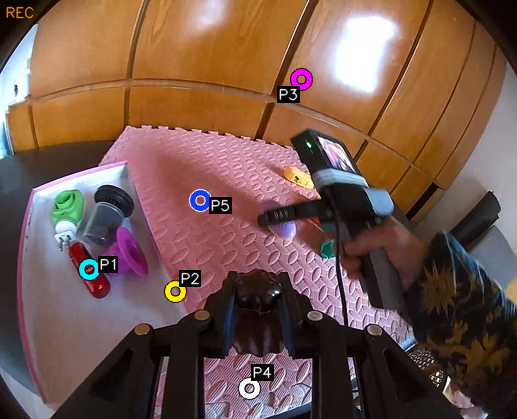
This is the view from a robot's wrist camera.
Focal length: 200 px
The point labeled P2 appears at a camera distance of seventeen centimetres.
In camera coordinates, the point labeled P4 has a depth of fifteen centimetres.
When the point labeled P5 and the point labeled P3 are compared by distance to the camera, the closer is the point labeled P5.
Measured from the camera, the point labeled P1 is fourteen centimetres away.
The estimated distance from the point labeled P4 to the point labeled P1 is twenty centimetres.
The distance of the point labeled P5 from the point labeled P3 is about forty-two centimetres.
